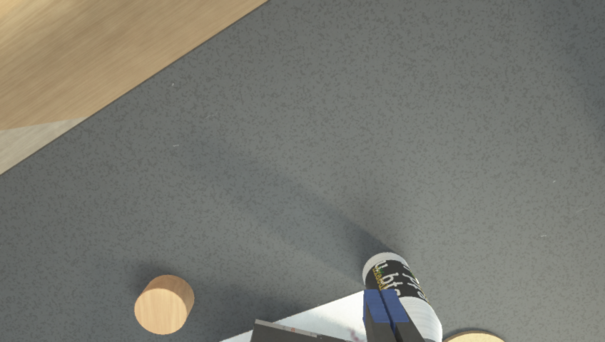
Prompt: Tell me the distance from the viewpoint to the cylinder seen at column 164, row 304.
Response: 33cm

Prompt: Determine whether the spot at column 469, row 200 is positioned at a distance of less than 14cm from the camera.
Response: No

Prompt: Say the depth of the bottle seen at column 407, row 291.
Response: 28cm

Prompt: Which has more distance from the camera: the spot at column 532, row 78 or the spot at column 110, row 34?
Response: The spot at column 110, row 34

